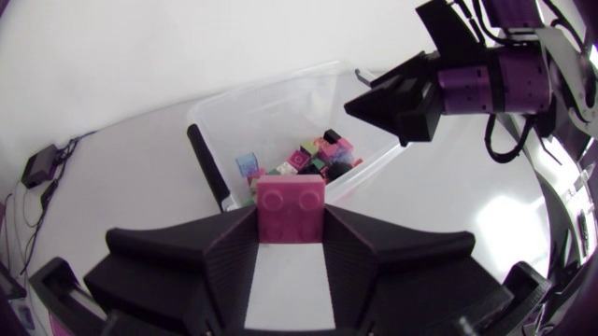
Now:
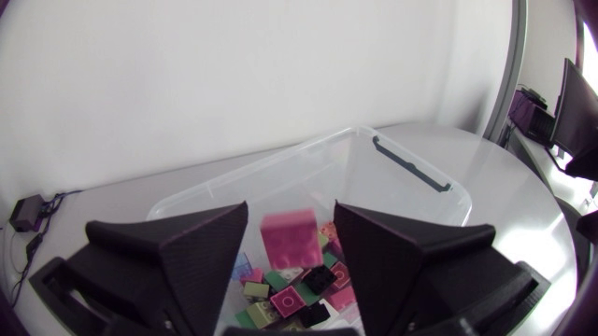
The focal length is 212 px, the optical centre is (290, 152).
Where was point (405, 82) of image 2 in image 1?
[396, 36]
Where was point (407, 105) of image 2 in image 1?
[398, 57]
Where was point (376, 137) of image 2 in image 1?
[357, 69]
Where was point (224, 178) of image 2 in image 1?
[244, 89]
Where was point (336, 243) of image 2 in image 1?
[325, 152]
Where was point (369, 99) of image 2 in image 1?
[362, 46]
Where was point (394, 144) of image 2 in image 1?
[372, 76]
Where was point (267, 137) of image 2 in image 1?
[270, 73]
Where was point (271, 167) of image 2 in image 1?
[277, 83]
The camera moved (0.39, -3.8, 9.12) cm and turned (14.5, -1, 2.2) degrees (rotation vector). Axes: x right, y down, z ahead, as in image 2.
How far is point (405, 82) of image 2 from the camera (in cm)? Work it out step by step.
In image 1: (396, 36)
Lens distortion: too large to triangulate
Depth by eye: about 57.3 cm
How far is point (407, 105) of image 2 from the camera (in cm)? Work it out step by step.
In image 1: (398, 57)
Lens distortion: too large to triangulate
Depth by eye: about 63.7 cm
